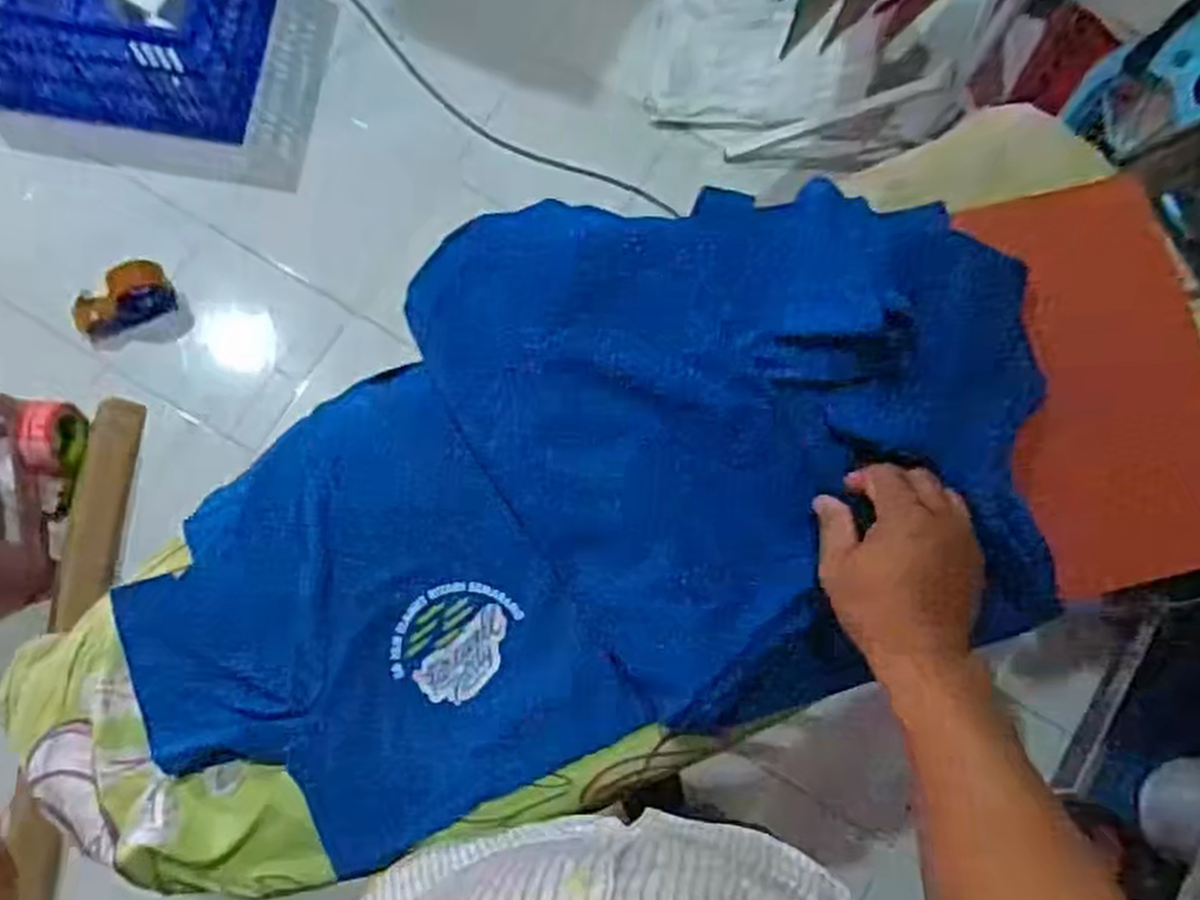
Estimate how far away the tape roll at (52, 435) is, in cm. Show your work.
Edges: (53, 401), (53, 479)
Physical size ~ 11.4 cm
Size in pixels = 479 - 401 = 78 px
Focal length ~ 880 px
Distance = focal length * physical size / size in pixels = 880 * 11.4 / 78 = 128.6 cm
